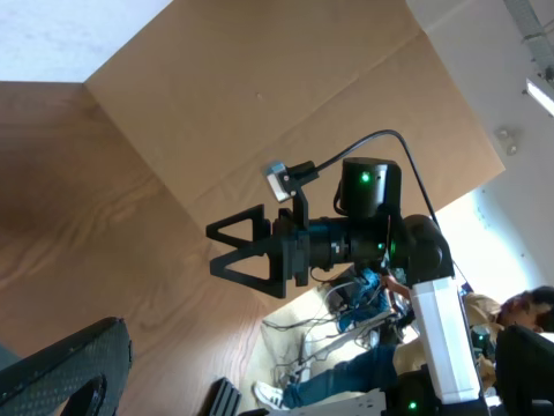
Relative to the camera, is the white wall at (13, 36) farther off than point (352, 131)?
No.

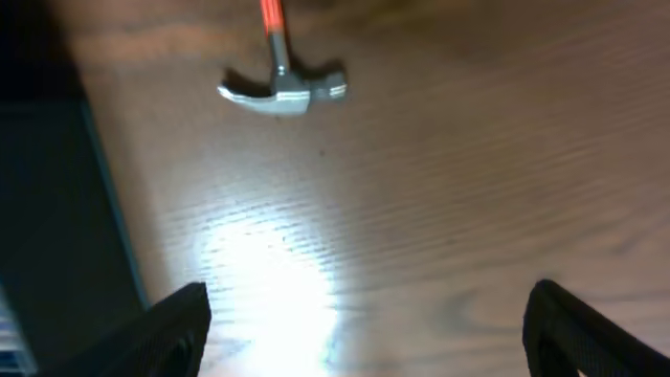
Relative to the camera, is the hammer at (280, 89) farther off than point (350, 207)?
No.

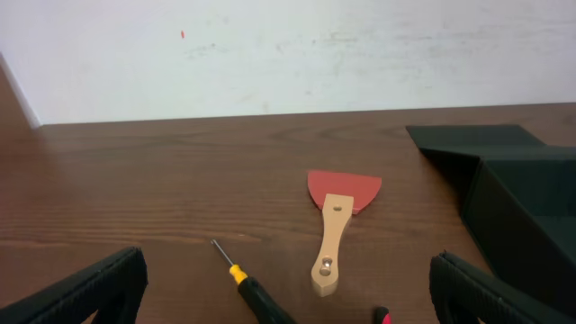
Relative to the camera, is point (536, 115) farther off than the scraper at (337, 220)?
Yes.

